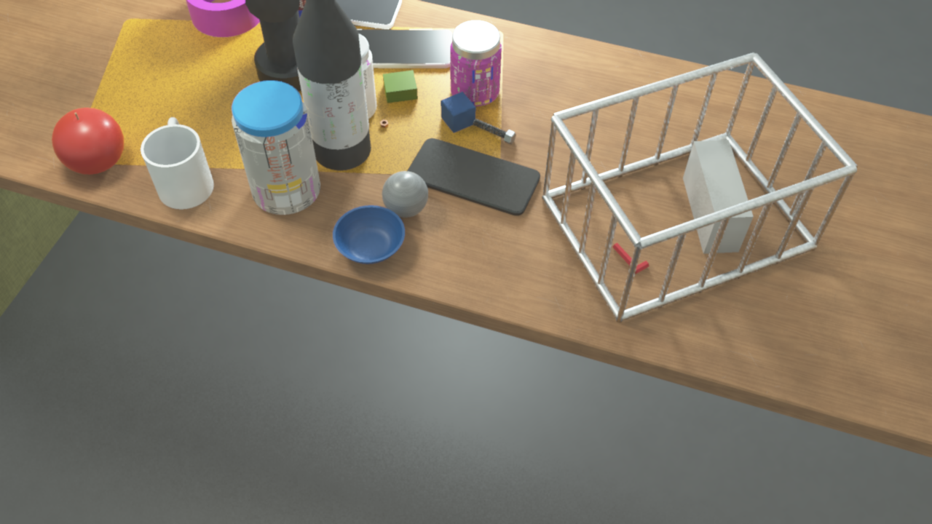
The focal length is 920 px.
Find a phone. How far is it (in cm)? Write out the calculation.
Position in the image: (475, 176)
Edge pixels: (415, 157), (531, 194)
Apparent size = √((531 - 415)² + (194 - 157)²) = 122 px
Physical size ≈ 16.0 cm
Distance from the camera = focal length · physical size / apparent size = 920 · 16.0 / 122 = 120.7 cm
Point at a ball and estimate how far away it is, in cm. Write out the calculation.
Position in the image: (405, 193)
Edge pixels: (386, 180), (424, 206)
Apparent size = √((424 - 386)² + (206 - 180)²) = 46 px
Physical size ≈ 5.5 cm
Distance from the camera = focal length · physical size / apparent size = 920 · 5.5 / 46 = 110.0 cm
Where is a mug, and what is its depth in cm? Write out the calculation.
Position in the image: (183, 176)
Edge pixels: (162, 126), (194, 206)
Apparent size = √((194 - 162)² + (206 - 126)²) = 86 px
Physical size ≈ 10.4 cm
Distance from the camera = focal length · physical size / apparent size = 920 · 10.4 / 86 = 111.3 cm
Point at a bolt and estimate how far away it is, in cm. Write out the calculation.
Position in the image: (496, 131)
Edge pixels: (473, 121), (514, 139)
Apparent size = √((514 - 473)² + (139 - 121)²) = 45 px
Physical size ≈ 6.2 cm
Distance from the camera = focal length · physical size / apparent size = 920 · 6.2 / 45 = 126.8 cm
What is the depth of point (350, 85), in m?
1.082
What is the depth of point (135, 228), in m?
1.906
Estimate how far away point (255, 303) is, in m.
1.801
